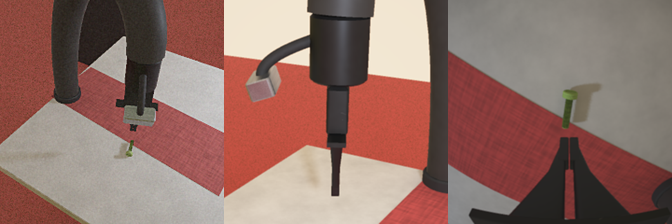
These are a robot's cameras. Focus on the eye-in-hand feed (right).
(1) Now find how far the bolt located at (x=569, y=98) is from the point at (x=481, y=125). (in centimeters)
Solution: 14.4 centimeters
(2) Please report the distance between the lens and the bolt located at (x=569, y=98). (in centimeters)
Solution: 21.1 centimeters
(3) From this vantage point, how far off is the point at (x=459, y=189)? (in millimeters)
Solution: 320 millimeters
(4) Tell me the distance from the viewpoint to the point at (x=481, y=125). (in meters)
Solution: 0.252 meters
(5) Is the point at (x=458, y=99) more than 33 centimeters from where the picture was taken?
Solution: no
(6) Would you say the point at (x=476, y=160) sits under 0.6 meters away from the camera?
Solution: yes
